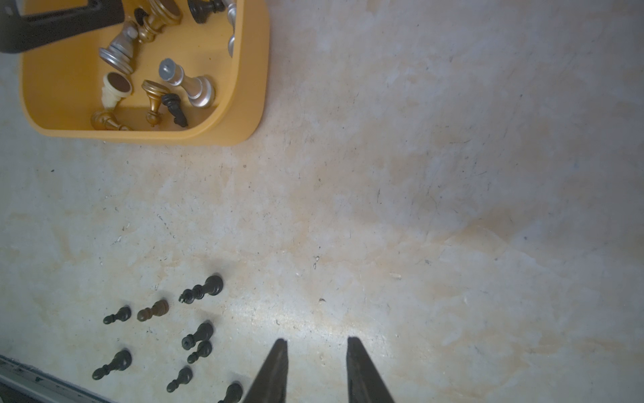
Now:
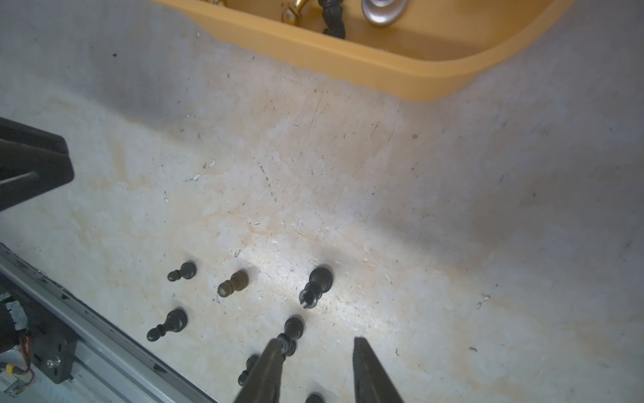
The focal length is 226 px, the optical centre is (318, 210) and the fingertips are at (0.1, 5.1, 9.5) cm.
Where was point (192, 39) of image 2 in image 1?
[101, 146]
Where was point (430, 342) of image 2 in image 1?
[295, 305]
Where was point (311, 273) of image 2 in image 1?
[205, 281]
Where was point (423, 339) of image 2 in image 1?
[290, 305]
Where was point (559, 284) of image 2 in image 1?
[353, 232]
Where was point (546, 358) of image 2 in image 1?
[365, 288]
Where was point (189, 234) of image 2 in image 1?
[121, 285]
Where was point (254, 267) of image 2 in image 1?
[169, 293]
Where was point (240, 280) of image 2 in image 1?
[159, 307]
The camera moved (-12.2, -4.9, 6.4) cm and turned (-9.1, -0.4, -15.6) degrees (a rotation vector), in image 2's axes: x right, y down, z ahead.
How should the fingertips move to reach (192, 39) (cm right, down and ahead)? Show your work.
In image 1: (101, 146)
Lens distortion: small
Corrected for the turn = (101, 146) rotated by (9.1, 0.4, 15.6) degrees = (118, 44)
Disparity in x = 118 − 192 = -74 px
Pixels from centre = 118 − 318 = -200 px
Depth = (focal length × move right − pixels from centre × move ahead) / disparity = (226 × (-12.2) − (-200) × 6.4) / (-74) = (-2757.2 − (-1280)) / (-74) = -1477.2 / (-74) = 20.0 cm
Right of the camera ≈ -11.2 cm
Down from the camera ≈ -14.1 cm
From the fingertips = (right, down, depth) − fingertips = (-11.2, -14.1, 20.0) − (0.1, 5.1, 9.5) = (-11.3, -19.2, 10.5) cm
Between the fingers? no
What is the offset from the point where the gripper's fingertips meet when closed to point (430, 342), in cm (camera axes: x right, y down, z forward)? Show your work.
In image 1: (295, 305)
Lens distortion: small
Corrected for the turn = (295, 305) rotated by (9.1, 0.4, 15.6) degrees = (279, 257)
Disparity in x = 279 − 430 = -151 px
Pixels from centre = 279 − 318 = -39 px
Depth = (focal length × move right − pixels from centre × move ahead) / disparity = (226 × (-12.2) − (-39) × 6.4) / (-151) = (-2757.2 − (-249.6)) / (-151) = -2507.6 / (-151) = 16.6 cm
Right of the camera ≈ 8.2 cm
Down from the camera ≈ 9.0 cm
From the fingertips = (right, down, depth) − fingertips = (8.2, 9.0, 16.6) − (0.1, 5.1, 9.5) = (8.1, 3.9, 7.1) cm
Between the fingers? no
